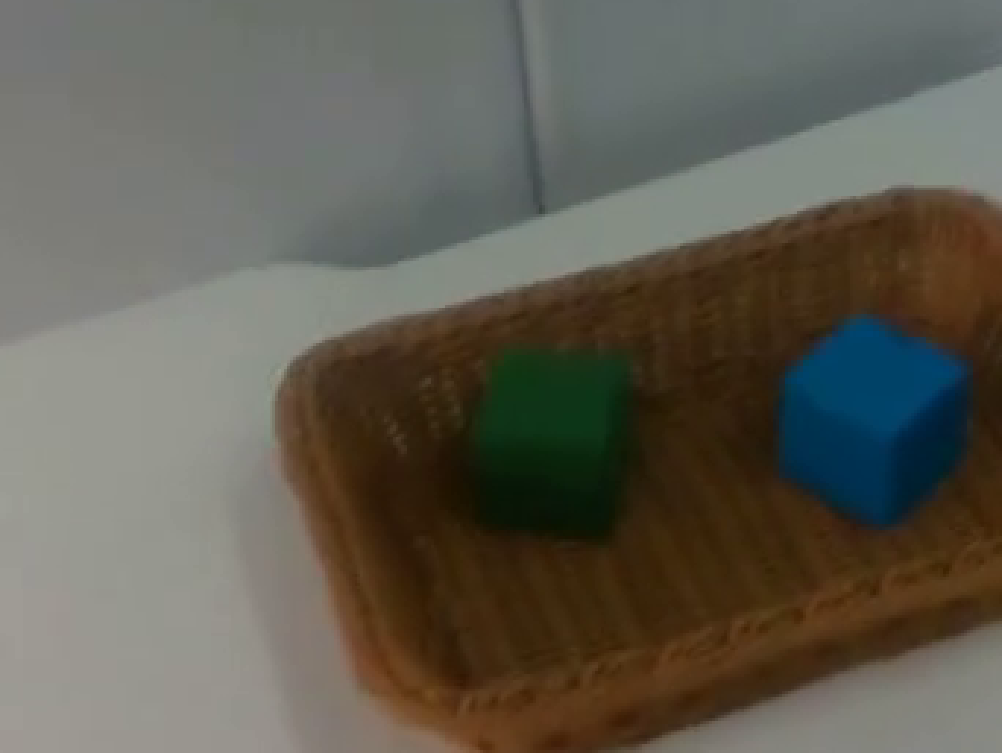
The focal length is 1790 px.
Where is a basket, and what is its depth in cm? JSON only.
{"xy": [710, 663], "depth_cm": 54.3}
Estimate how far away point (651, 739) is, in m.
0.599
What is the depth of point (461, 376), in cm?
67.3
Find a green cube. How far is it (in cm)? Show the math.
Location: (555, 438)
Endpoints: (546, 534), (554, 349)
Span in pixels = √((554 - 546)² + (534 - 349)²) = 185 px
Real span ≈ 6.7 cm
Depth = focal length × real span / span in pixels = 1790 × 6.7 / 185 = 64.8 cm
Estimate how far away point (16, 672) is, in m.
0.630
